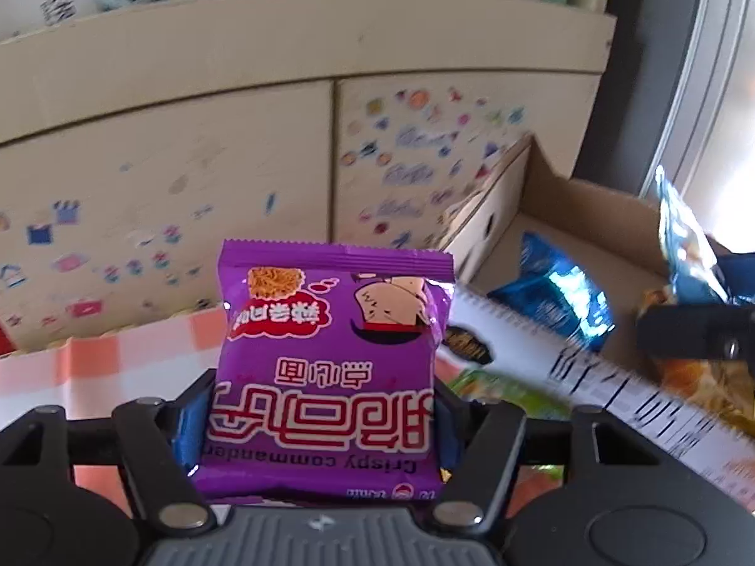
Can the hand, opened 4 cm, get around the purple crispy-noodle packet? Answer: No
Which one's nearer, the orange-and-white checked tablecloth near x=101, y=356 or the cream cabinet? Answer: That's the cream cabinet.
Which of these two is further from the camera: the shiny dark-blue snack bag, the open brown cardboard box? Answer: The open brown cardboard box, I'd say.
